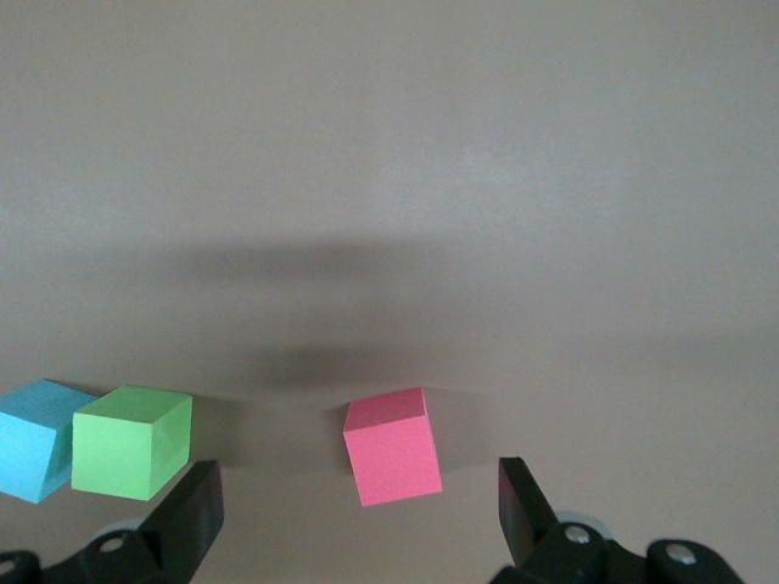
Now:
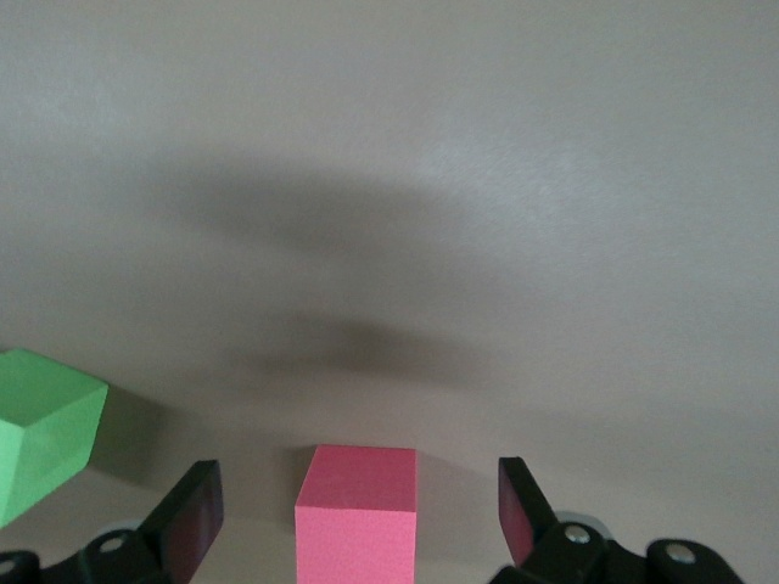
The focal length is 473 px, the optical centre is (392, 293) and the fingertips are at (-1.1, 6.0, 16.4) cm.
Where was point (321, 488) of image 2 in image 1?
[359, 420]
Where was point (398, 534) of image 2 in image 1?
[417, 433]
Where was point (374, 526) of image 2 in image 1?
[399, 431]
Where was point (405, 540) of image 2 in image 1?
[424, 436]
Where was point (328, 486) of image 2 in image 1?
[363, 418]
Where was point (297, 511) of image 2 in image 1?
[346, 435]
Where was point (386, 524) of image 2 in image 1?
[407, 428]
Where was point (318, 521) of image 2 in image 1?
[361, 439]
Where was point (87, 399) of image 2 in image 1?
[181, 406]
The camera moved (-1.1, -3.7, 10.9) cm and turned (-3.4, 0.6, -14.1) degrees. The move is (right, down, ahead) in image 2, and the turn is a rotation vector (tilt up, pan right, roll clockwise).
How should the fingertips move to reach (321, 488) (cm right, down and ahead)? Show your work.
In image 1: (359, 420)
Lens distortion: small
With the camera's turn undone = (359, 420) rotated by (3.4, -0.6, 14.1) degrees = (328, 378)
Parallax in y = 378 - 488 = -110 px
Pixels from centre = 378 - 293 = 85 px
Depth = (focal length * move down - pixels from centre * move ahead) / parallax = (473 * (-3.7) - 85 * 10.9) / (-110) = (-1750.1 - 926.5) / (-110) = -2676.6 / (-110) = 24.3 cm
Right of the camera = (x - centre x) * depth / focal length = (321 - 392) * 24.3 / 473 = -3.6 cm
Down from the camera = (y - centre y) * depth / focal length = (488 - 293) * 24.3 / 473 = 10.0 cm
Offset = (right, down, depth) - fingertips = (-3.6, 10.0, 24.3) - (-1.1, 6.0, 16.4) = (-2.5, 4.0, 7.9) cm
Would the fingertips close on that exact spot? no
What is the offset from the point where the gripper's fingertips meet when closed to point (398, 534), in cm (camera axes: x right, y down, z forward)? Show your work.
In image 1: (417, 433)
Lens distortion: small
With the camera's turn undone = (417, 433) rotated by (3.4, -0.6, 14.1) degrees = (381, 404)
Parallax in y = 404 - 534 = -130 px
Pixels from centre = 404 - 293 = 111 px
Depth = (focal length * move down - pixels from centre * move ahead) / parallax = (473 * (-3.7) - 111 * 10.9) / (-130) = (-1750.1 - 1209.9) / (-130) = -2960 / (-130) = 22.8 cm
Right of the camera = (x - centre x) * depth / focal length = (398 - 392) * 22.8 / 473 = 0.3 cm
Down from the camera = (y - centre y) * depth / focal length = (534 - 293) * 22.8 / 473 = 11.6 cm
Offset = (right, down, depth) - fingertips = (0.3, 11.6, 22.8) - (-1.1, 6.0, 16.4) = (1.4, 5.6, 6.4) cm
Would the fingertips close on that exact spot? no
